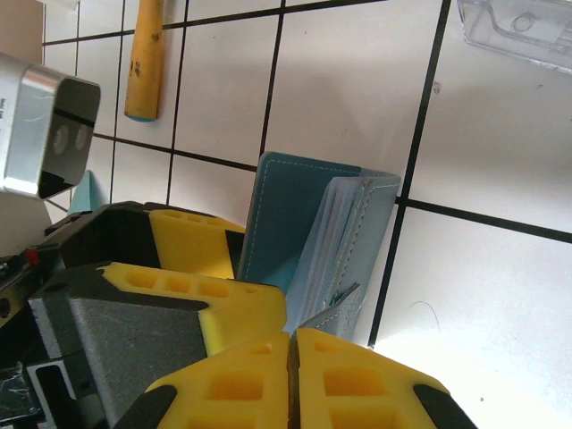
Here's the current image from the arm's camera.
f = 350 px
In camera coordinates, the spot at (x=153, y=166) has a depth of 31.3 cm.
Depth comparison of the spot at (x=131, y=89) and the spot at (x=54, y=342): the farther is the spot at (x=131, y=89).
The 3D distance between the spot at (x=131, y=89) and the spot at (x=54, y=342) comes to 23.7 cm.
